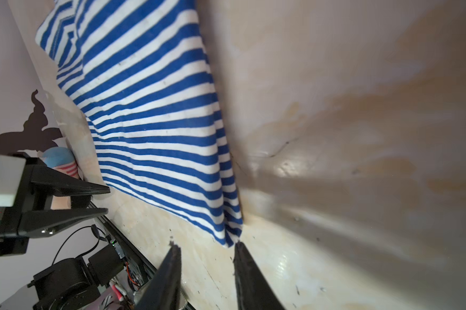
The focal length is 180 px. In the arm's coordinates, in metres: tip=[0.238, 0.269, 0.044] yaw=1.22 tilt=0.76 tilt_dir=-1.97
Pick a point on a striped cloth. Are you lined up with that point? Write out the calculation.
Striped cloth: pixel (126, 50)
Going straight down, the gripper lands at: (241, 224)
Offset right in the picture ≈ -0.067 m
Offset up in the picture ≈ 0.094 m
Picture right, in the arm's axes = (cos(yaw), sin(yaw)) = (cos(1.22), sin(1.22)) = (0.344, 0.939)
Picture up, in the arm's axes = (-sin(yaw), cos(yaw)) = (-0.939, 0.344)
Move = offset right × picture right + offset up × picture up = -0.067 × (0.344, 0.939) + 0.094 × (-0.939, 0.344) = (-0.111, -0.031) m
New position = tip + move = (0.238, 0.269) + (-0.111, -0.031) = (0.127, 0.238) m
Distance to move = √((-0.111)² + (-0.031)²) = 0.115 m
Lined up (within 0.02 m)? 0.115 ≥ 0.02, so no
